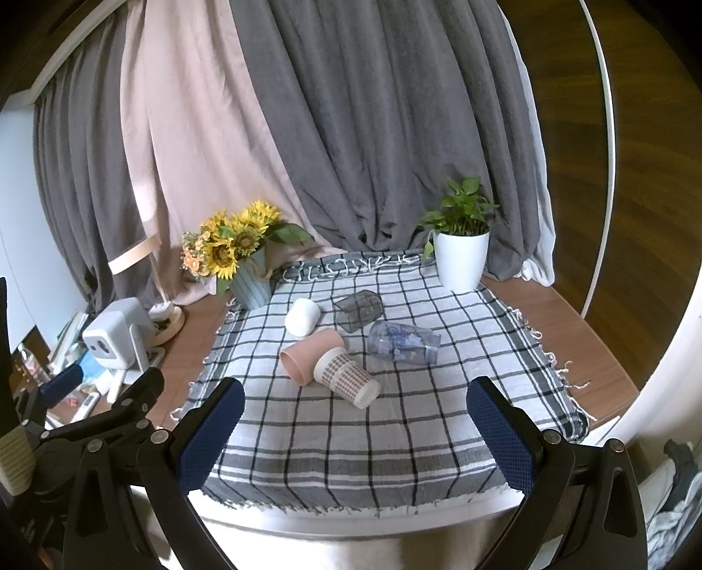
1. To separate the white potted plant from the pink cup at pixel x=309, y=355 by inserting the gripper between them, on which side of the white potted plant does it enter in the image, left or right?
left
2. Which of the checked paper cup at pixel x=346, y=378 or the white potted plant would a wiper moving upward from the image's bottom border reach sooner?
the checked paper cup
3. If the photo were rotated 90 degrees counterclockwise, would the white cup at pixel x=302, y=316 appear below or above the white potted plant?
below
